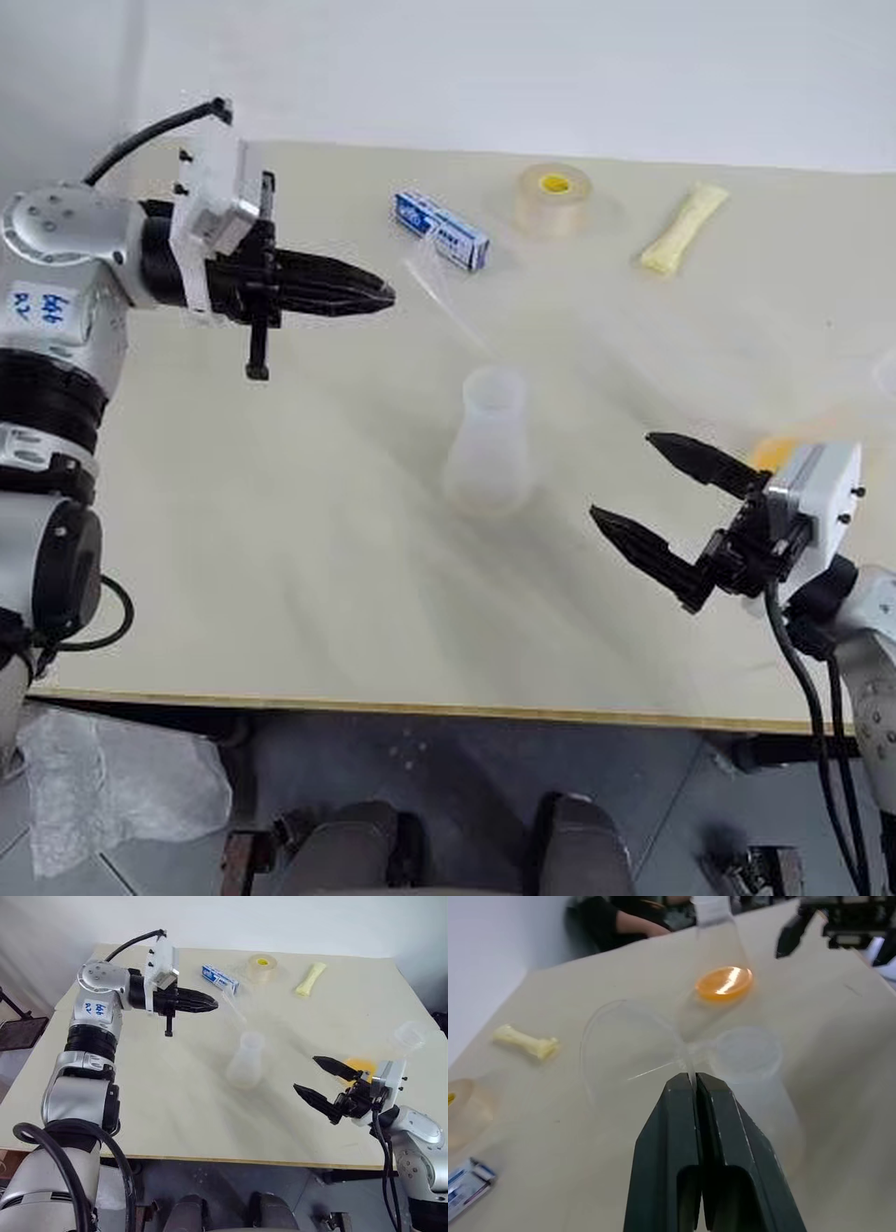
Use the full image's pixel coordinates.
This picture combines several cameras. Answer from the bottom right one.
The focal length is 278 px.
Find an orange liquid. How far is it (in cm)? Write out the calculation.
Pixel: (725, 981)
Edge pixels: (698, 993), (752, 975)
Size in the image = √((752 - 698)² + (993 - 975)²) = 57 px
Physical size ≈ 9.4 cm
Distance from the camera = focal length × physical size / size in the image = 278 × 9.4 / 57 = 45.8 cm
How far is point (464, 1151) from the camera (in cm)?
38.5
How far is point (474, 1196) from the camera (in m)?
0.312
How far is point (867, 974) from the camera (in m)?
0.397
